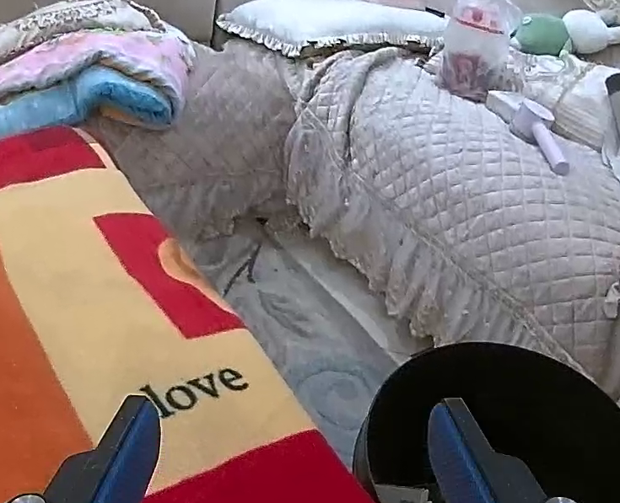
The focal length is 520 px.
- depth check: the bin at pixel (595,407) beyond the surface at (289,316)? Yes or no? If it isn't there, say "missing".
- No
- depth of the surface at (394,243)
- About 100.7cm
